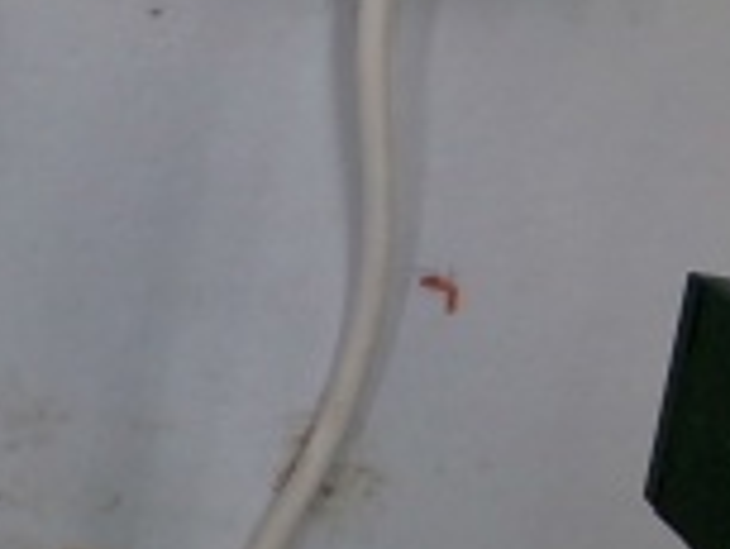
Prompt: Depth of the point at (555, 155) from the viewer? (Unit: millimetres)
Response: 253 millimetres

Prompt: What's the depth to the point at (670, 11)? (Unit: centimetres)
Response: 25.3 centimetres

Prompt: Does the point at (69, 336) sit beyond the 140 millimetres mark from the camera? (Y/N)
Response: Y

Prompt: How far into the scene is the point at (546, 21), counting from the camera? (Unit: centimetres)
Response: 24.8 centimetres

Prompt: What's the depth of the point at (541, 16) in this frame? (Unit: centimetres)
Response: 24.8 centimetres

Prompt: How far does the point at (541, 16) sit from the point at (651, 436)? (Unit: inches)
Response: 4.0 inches

